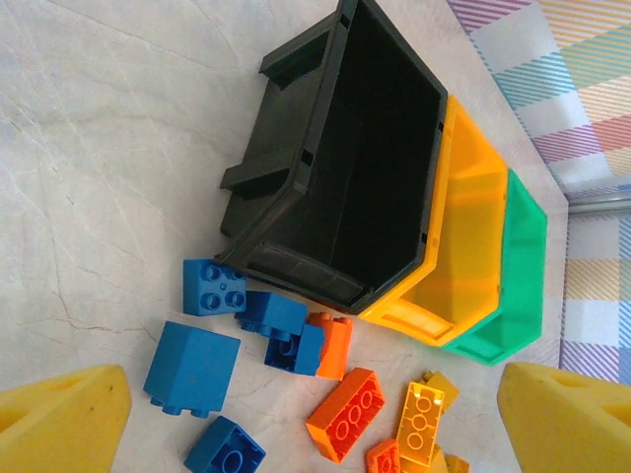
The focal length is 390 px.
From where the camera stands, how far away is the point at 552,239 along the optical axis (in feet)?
2.361

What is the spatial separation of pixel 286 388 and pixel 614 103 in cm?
65.9

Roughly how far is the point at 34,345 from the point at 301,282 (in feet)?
0.460

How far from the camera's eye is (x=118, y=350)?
0.199 metres

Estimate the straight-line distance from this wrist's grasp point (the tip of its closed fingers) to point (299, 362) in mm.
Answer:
155

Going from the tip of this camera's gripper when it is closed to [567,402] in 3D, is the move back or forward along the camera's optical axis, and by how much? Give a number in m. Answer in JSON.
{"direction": "back", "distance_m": 0.023}

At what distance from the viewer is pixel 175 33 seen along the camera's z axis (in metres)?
0.232

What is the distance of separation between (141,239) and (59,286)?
0.045 metres

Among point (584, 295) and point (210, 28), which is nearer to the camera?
point (210, 28)

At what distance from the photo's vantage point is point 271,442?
0.261 m

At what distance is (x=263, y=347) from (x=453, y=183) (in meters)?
0.259

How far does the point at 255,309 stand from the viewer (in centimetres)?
23.3

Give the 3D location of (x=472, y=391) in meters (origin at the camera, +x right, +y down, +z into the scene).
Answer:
(0.196, 0.185, 0.461)

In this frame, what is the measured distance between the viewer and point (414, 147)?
11.43 inches

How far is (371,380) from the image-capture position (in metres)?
0.304

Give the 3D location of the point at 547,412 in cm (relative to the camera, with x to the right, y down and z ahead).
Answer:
(4.7, 3.4, 7.6)

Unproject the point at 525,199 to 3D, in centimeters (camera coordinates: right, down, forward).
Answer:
(22.9, -4.0, 40.7)

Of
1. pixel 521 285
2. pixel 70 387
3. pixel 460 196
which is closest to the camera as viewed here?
pixel 70 387

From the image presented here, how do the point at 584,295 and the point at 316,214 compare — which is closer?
the point at 316,214

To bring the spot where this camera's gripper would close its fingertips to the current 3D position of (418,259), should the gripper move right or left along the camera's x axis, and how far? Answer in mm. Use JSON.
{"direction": "right", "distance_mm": 71}

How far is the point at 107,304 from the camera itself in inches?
7.77

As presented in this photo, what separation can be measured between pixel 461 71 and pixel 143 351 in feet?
1.609

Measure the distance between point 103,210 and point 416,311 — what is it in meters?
0.231

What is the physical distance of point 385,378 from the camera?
349 millimetres

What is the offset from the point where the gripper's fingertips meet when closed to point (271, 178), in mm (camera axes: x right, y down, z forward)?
(-21, -66, 110)

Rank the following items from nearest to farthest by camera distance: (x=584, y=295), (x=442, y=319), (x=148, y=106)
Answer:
(x=148, y=106)
(x=442, y=319)
(x=584, y=295)

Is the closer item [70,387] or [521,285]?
[70,387]
